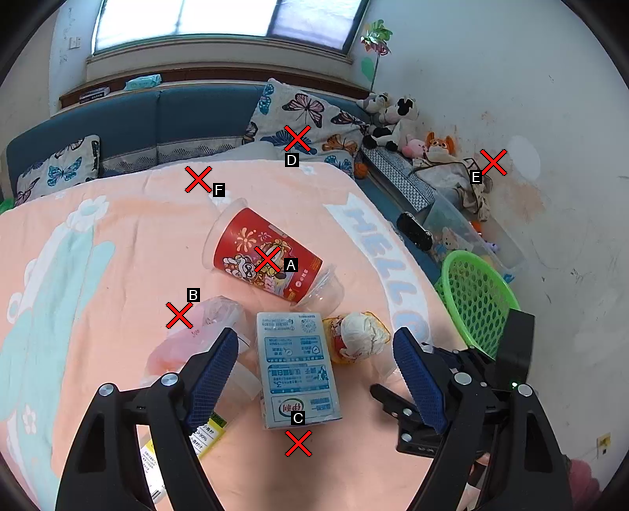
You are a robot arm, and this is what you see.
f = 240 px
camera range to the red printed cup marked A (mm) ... 234
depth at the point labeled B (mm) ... 229
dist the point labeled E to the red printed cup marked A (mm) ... 1114
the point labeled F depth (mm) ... 384
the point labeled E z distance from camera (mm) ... 788
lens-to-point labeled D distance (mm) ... 991
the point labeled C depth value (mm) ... 182
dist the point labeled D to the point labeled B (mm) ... 998
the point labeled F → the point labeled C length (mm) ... 428
